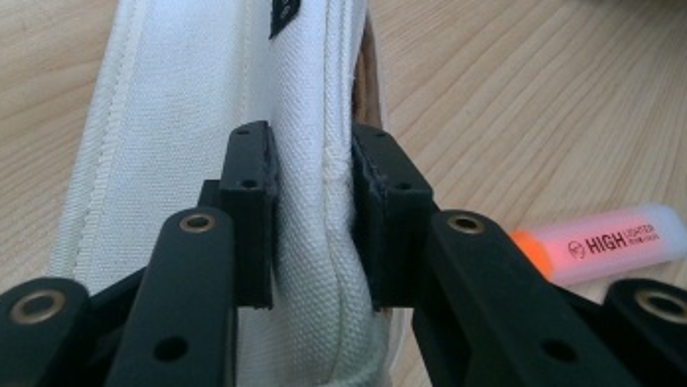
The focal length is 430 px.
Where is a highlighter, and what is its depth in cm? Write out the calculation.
Location: (599, 245)
Endpoints: (596, 216), (608, 274)
Span in the image = √((608 - 596)² + (274 - 216)²) = 59 px
Physical span ≈ 2.5 cm
Distance = focal length · physical span / span in the image = 430 · 2.5 / 59 = 18.2 cm
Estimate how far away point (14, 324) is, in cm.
5.4
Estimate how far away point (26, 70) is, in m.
0.173
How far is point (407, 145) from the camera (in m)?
0.195
